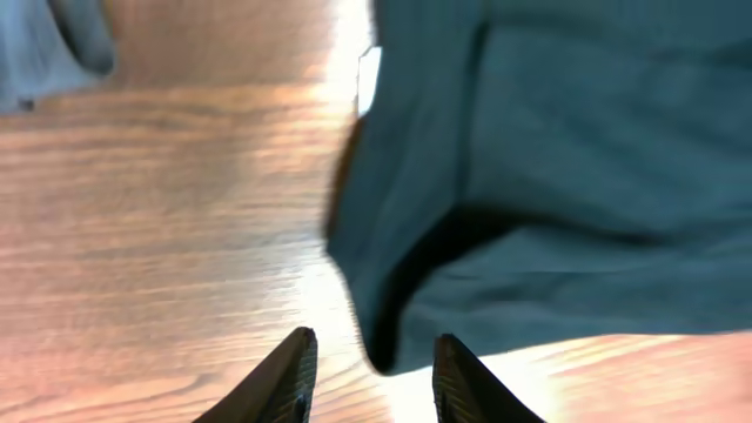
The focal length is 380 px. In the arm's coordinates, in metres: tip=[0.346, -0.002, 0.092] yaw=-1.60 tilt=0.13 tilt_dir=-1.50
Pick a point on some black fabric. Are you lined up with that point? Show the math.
Black fabric: pixel (544, 210)
Where the gripper would land: (348, 193)
Error right in the image ≈ 0.104 m
Error up in the image ≈ -0.015 m
Image right, in the arm's axes = (cos(yaw), sin(yaw)) = (cos(-1.60), sin(-1.60)) = (-0.029, -1.000)
Image up, in the arm's axes = (-sin(yaw), cos(yaw)) = (1.000, -0.029)
Move = error right * image right + error up * image up = 0.104 * (-0.029, -1.000) + (-0.015) * (1.000, -0.029) = (-0.018, -0.104) m
New position = tip + move = (0.346, -0.002) + (-0.018, -0.104) = (0.328, -0.106) m
Length of the move = sqrt((-0.018)^2 + (-0.104)^2) = 0.106 m
Lined up (within 0.02 m)? 0.106 >= 0.02, so no
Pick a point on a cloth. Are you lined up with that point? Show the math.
Cloth: pixel (55, 40)
Where the gripper would land: (348, 193)
Error right in the image ≈ -0.091 m
Error up in the image ≈ 0.067 m
Image right, in the arm's axes = (cos(yaw), sin(yaw)) = (cos(-1.60), sin(-1.60)) = (-0.029, -1.000)
Image up, in the arm's axes = (-sin(yaw), cos(yaw)) = (1.000, -0.029)
Move = error right * image right + error up * image up = -0.091 * (-0.029, -1.000) + 0.067 * (1.000, -0.029) = (0.070, 0.089) m
New position = tip + move = (0.346, -0.002) + (0.070, 0.089) = (0.416, 0.087) m
Length of the move = sqrt(0.070^2 + 0.089^2) = 0.113 m
Lined up (within 0.02 m)? 0.113 >= 0.02, so no
